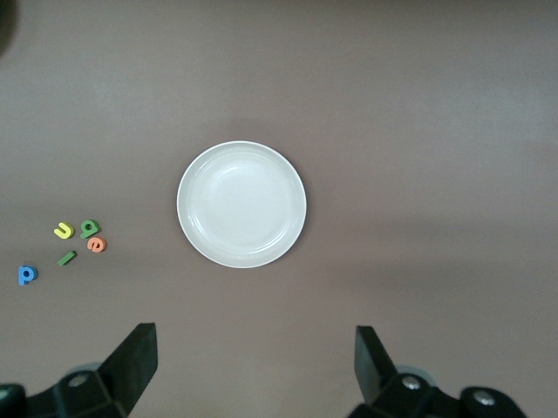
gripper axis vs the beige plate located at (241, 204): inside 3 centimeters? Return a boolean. false
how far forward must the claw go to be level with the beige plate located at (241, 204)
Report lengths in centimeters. 38.1 centimeters
